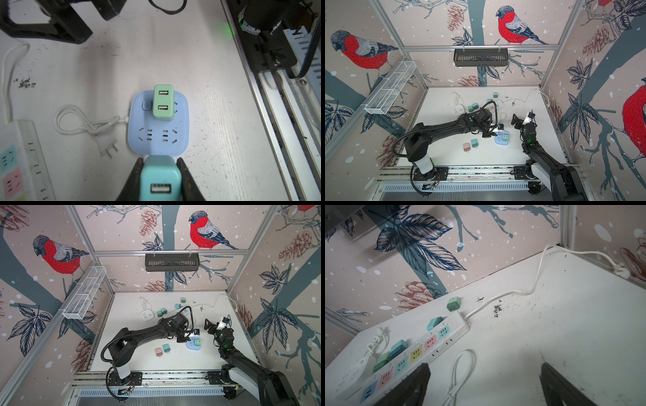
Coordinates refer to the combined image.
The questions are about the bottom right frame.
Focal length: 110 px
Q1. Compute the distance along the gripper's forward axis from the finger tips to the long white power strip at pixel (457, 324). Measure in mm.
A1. Still 189 mm.

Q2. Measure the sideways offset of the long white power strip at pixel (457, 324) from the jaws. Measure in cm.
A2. It's 7.2 cm left.

